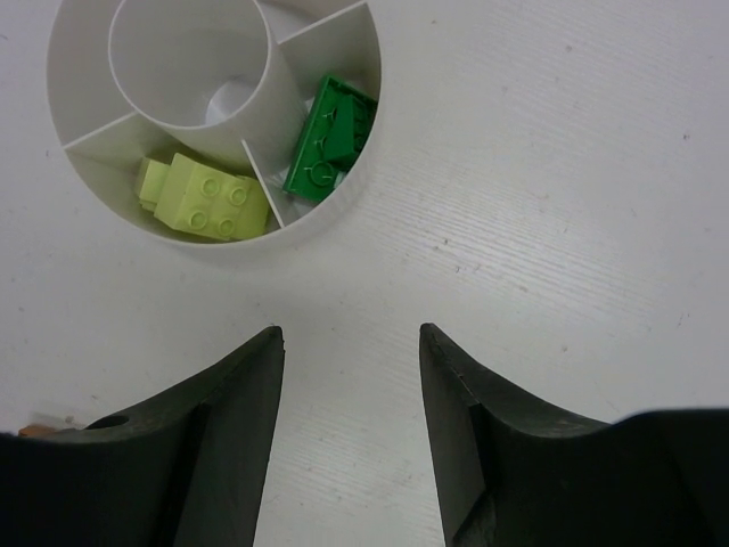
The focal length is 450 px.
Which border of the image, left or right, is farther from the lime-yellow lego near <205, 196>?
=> right
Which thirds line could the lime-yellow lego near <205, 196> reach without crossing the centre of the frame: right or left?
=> left
